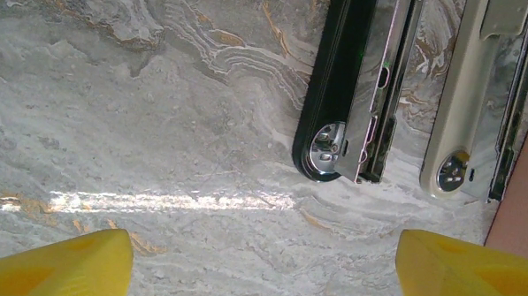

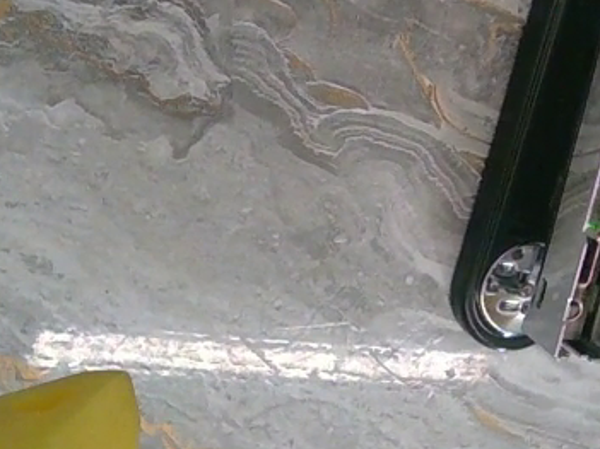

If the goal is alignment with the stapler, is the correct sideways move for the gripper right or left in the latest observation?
right
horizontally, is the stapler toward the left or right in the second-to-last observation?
right
